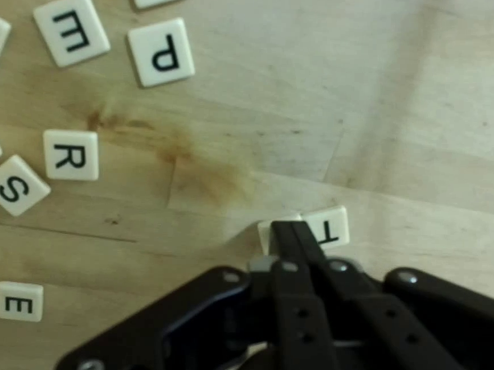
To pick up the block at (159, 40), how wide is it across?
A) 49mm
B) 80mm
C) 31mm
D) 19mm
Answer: D
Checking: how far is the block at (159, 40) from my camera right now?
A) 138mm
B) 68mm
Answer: A
